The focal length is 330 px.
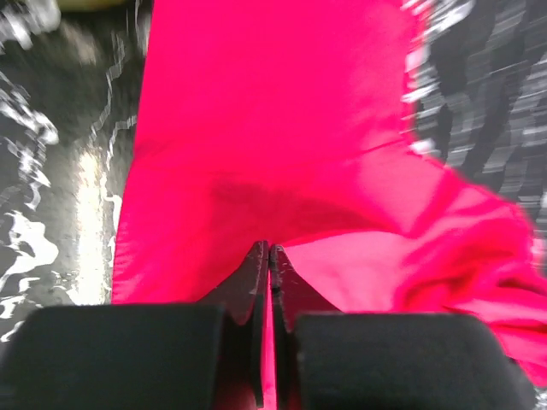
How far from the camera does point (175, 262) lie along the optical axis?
248mm

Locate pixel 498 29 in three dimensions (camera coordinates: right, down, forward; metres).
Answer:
(0.192, -0.153, 0.282)

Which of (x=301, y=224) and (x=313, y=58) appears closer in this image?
(x=313, y=58)

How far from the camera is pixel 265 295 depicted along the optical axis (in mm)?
92

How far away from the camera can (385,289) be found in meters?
0.30

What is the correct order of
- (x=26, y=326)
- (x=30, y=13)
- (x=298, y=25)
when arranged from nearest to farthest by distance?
(x=26, y=326) < (x=30, y=13) < (x=298, y=25)

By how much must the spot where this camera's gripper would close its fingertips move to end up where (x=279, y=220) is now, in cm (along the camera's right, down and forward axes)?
(0.5, -0.9, 11.5)

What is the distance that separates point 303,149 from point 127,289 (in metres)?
0.17

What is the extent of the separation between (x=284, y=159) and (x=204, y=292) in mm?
120

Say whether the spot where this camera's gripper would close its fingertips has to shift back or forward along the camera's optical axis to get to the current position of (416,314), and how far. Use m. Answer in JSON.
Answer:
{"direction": "back", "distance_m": 0.114}

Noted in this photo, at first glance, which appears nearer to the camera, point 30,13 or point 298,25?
point 30,13

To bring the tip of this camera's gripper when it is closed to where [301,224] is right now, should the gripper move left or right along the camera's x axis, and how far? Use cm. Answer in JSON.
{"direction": "right", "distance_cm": 2.3}

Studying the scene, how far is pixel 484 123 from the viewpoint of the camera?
0.992 feet

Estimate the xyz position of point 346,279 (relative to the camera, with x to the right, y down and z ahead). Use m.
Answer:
(0.062, 0.062, 0.290)

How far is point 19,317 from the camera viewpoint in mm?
227

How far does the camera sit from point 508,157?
321mm

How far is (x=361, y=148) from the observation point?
268 millimetres

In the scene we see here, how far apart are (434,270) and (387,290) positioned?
0.163 feet

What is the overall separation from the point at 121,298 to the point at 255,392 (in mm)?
200

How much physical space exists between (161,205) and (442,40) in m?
0.26

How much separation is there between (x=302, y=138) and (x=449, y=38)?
0.15m

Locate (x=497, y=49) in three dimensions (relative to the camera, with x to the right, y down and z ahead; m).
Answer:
(0.193, -0.138, 0.287)

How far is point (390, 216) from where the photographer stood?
11.56 inches

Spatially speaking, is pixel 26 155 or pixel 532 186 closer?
pixel 26 155

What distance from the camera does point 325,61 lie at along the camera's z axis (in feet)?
0.79

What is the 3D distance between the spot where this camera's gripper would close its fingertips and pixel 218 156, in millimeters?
111

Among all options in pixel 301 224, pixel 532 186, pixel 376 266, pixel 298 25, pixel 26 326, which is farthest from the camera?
pixel 532 186
